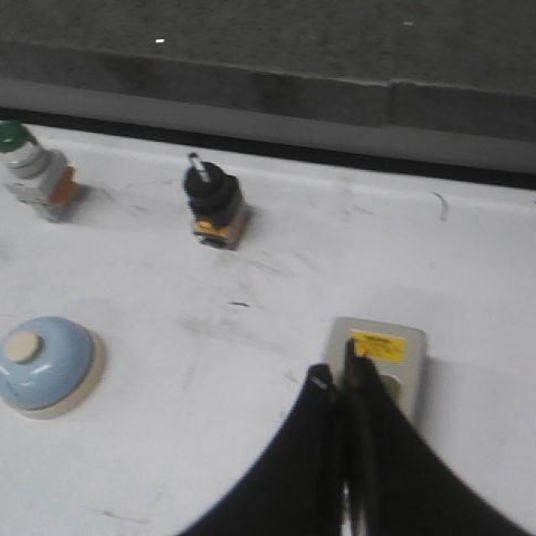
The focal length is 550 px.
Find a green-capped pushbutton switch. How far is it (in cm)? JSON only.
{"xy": [41, 183], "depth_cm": 38.8}
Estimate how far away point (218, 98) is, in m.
0.397
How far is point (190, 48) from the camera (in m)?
0.380
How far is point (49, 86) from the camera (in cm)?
44.4
